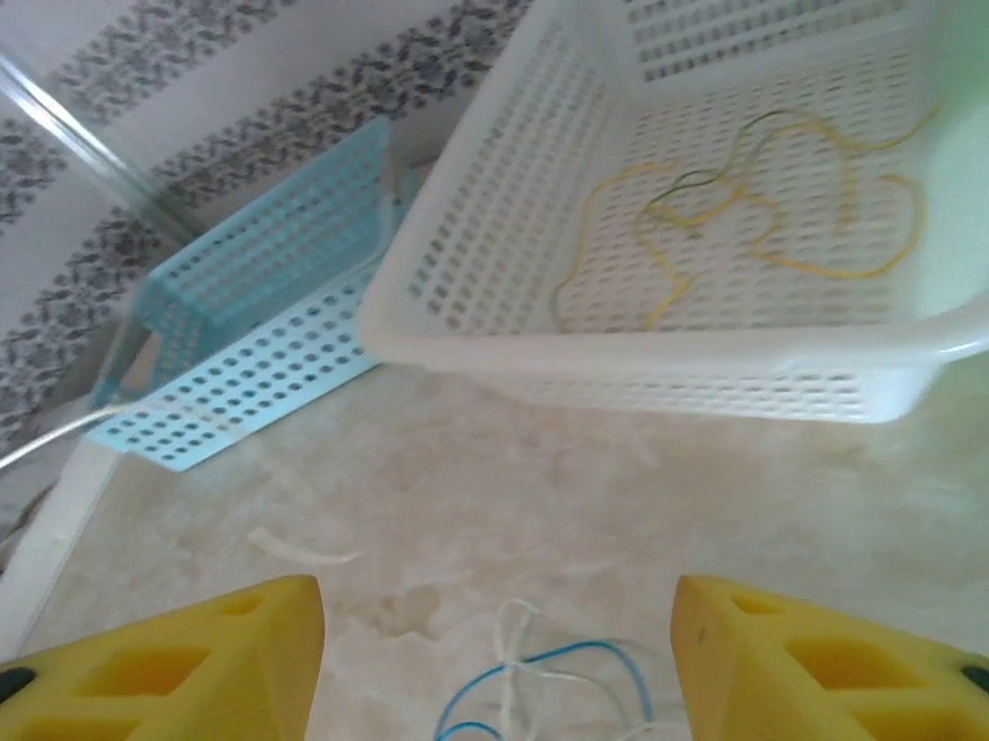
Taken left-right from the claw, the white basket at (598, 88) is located 76 millimetres to the right.
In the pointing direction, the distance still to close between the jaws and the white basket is 411 millimetres.
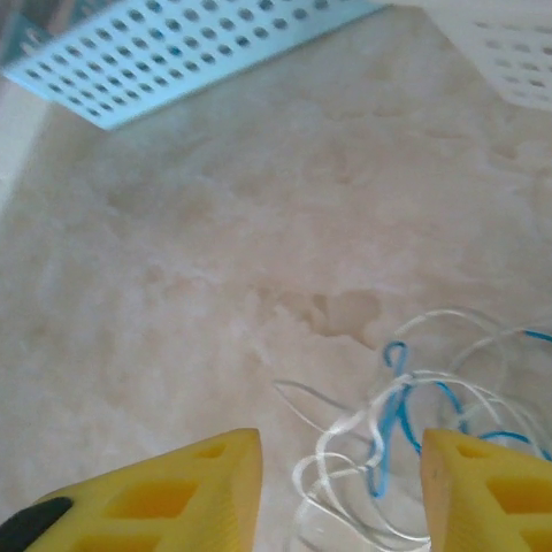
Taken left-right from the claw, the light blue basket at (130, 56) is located 141 millimetres to the left.
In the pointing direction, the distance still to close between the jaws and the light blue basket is 271 millimetres.
